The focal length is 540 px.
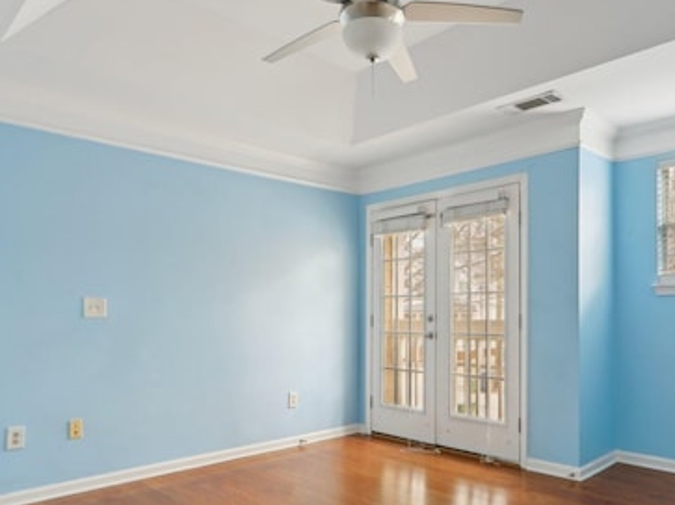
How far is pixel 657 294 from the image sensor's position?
3711 mm

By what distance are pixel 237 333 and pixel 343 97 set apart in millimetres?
2035

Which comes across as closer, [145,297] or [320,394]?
[145,297]

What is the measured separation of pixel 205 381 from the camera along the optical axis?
417cm

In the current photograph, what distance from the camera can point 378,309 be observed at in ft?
16.6

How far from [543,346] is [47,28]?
362 centimetres

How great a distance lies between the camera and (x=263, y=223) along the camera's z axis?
4.63 m

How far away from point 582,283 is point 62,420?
11.7ft

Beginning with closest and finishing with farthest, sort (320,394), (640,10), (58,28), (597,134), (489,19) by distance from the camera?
1. (489,19)
2. (640,10)
3. (58,28)
4. (597,134)
5. (320,394)

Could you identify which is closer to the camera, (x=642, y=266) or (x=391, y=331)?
(x=642, y=266)

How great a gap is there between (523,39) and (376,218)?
7.31 ft

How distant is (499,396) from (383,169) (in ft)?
7.67

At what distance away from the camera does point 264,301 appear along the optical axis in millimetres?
4579

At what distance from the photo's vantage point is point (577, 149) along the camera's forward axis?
3.70m

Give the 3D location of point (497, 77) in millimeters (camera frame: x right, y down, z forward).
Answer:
(1042, -1113, 3485)

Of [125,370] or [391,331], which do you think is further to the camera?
[391,331]

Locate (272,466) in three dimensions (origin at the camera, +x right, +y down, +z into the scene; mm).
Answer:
(-477, 1628, 3980)

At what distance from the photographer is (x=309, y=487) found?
137 inches

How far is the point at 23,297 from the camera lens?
349cm

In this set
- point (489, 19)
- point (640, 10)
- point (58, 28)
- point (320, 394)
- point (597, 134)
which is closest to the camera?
point (489, 19)

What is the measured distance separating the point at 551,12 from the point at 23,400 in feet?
12.7

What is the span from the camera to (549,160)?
12.7 feet

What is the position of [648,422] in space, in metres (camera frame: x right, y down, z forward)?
(2.33, 1.28, 3.68)
